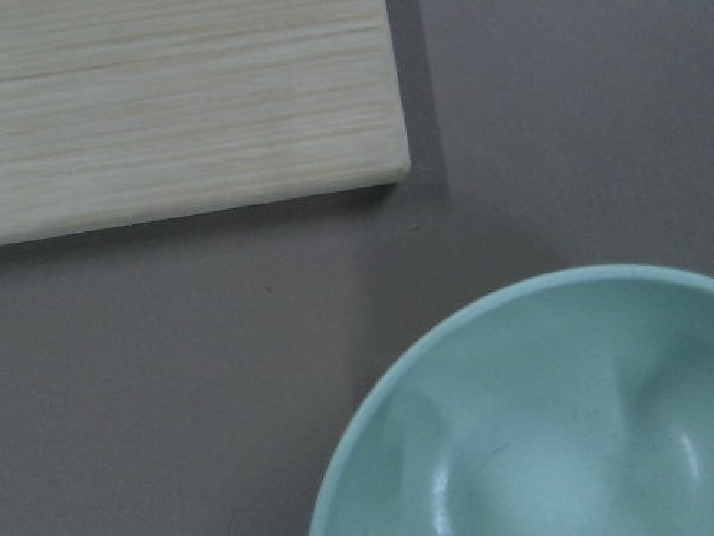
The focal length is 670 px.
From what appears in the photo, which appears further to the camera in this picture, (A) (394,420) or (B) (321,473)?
(B) (321,473)

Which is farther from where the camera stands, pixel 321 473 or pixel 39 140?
pixel 321 473

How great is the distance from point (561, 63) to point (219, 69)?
100mm

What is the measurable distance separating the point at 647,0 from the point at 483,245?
8.8 cm

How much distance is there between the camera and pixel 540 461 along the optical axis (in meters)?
0.196

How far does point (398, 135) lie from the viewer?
0.589ft

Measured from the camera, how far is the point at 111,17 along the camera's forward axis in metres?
0.175

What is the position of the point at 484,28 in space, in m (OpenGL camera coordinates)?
(0.038, 0.071, -0.196)

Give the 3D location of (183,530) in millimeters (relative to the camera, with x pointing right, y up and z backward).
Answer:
(-50, -75, -193)

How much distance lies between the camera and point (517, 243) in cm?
19.7

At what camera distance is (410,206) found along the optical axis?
195 mm

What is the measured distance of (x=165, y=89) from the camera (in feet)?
0.577

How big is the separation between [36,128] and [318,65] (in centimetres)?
7.6

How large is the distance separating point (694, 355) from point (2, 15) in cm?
20.0

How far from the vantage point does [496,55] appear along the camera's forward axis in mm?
196

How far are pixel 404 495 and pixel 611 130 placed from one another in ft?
0.397

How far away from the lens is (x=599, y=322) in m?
0.167

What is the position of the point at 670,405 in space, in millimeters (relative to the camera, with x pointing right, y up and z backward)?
(87, -38, -186)

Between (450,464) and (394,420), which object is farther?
(450,464)

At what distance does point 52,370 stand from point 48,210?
0.047m

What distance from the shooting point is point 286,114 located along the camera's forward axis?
17.8cm
